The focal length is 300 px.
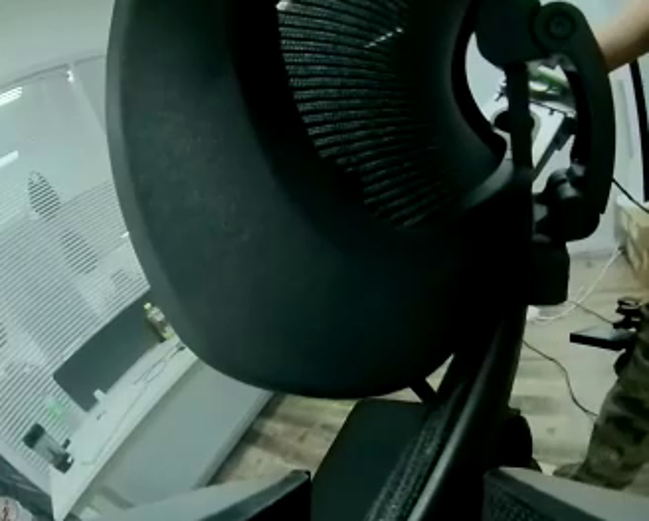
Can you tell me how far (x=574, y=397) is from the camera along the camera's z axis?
2.685 feet

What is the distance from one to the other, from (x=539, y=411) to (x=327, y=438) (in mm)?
1039

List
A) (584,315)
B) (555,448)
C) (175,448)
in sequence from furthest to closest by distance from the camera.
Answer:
(175,448), (584,315), (555,448)

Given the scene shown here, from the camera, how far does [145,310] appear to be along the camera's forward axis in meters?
1.48

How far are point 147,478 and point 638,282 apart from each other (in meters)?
2.89

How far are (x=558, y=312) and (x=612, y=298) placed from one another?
314 millimetres

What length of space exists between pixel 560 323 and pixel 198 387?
6.717ft

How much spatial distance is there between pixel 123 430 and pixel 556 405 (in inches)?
63.07

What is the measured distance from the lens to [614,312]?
1.03m

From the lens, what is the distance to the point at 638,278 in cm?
110.1

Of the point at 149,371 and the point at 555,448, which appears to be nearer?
the point at 555,448

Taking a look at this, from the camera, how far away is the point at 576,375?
0.89m

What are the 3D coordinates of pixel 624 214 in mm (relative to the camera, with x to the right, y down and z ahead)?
(1625, -359, 1180)

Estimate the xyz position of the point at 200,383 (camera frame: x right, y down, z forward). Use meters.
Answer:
(-0.758, 0.689, 1.669)

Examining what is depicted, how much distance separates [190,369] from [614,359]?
5.708ft

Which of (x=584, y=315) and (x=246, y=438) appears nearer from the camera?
(x=584, y=315)

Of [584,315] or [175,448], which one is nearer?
[584,315]

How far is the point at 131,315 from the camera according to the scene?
4.831 ft

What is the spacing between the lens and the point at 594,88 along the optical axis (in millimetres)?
195

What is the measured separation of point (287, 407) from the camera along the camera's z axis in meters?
1.77

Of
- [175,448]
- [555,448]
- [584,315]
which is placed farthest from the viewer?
[175,448]

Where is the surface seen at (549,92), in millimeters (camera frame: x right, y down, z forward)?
(236, -206, 268)

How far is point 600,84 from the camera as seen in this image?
0.626 ft
